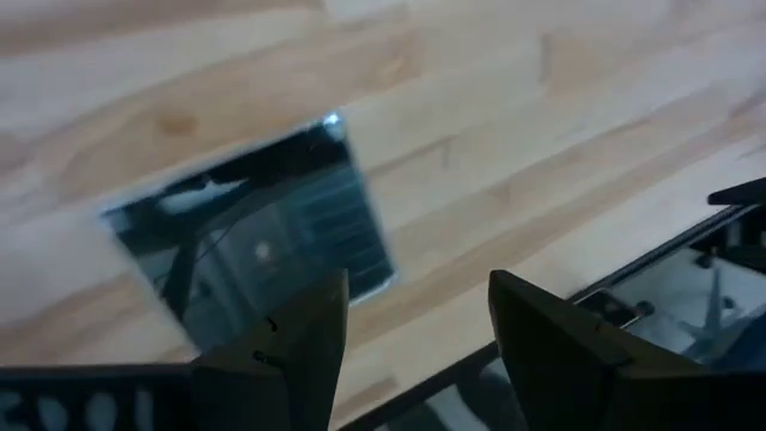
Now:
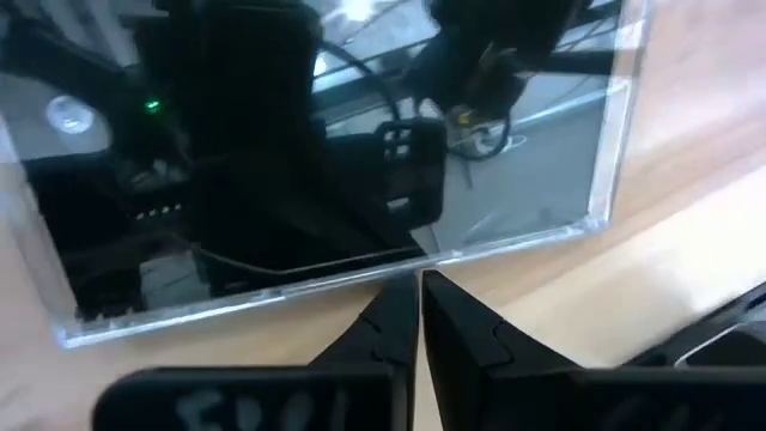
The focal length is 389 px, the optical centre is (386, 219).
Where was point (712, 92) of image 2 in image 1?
[563, 188]
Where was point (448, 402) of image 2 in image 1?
on the gripper
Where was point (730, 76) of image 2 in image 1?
[569, 181]
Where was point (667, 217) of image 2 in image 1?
[554, 238]
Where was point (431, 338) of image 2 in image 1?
on the gripper
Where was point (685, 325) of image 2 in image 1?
[578, 289]
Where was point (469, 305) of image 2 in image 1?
on the gripper
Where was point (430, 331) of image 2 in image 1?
on the gripper
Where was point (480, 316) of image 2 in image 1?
on the gripper
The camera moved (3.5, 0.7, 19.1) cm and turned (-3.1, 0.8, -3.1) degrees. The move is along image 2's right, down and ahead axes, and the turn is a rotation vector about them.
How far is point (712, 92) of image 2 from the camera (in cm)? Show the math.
Same point in image 1: (563, 188)
Lens distortion: small
Without the rotation = (563, 188) rotated by (3.1, -0.8, 3.1) degrees = (559, 176)
Shift in x = 559 − 712 = -153 px
Pixels from centre = 559 − 386 = 173 px
Depth = (focal length × move right − pixels from centre × move ahead) / shift = (389 × 3.5 − 173 × 19.1) / (-153) = (1361.5 − 3304.3) / (-153) = -1942.8 / (-153) = 12.7 cm
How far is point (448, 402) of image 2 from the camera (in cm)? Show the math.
Same point in image 1: it moves with the camera, so can't triangulate
Depth by eye ≈ 7.9 cm
